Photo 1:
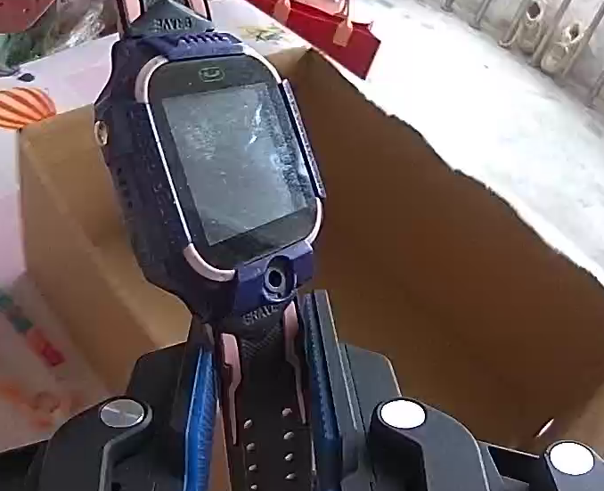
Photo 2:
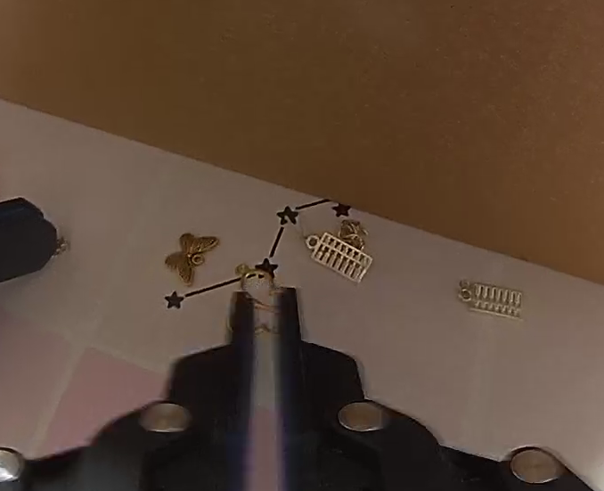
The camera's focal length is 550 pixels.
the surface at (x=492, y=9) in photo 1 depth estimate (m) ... 2.266
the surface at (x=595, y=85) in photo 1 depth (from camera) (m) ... 2.139
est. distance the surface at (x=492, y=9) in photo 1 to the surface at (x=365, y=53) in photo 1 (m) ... 1.386
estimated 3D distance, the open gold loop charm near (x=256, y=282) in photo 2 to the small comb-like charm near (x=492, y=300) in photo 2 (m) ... 0.071
